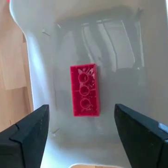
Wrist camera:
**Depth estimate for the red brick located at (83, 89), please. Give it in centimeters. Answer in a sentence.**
In this image, the depth of the red brick located at (83, 89) is roughly 19.2 centimeters.

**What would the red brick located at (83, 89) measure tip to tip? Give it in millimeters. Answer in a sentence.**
In real life, the red brick located at (83, 89) is about 65 millimeters long.

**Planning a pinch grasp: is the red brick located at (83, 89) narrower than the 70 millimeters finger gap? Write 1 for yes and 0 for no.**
1

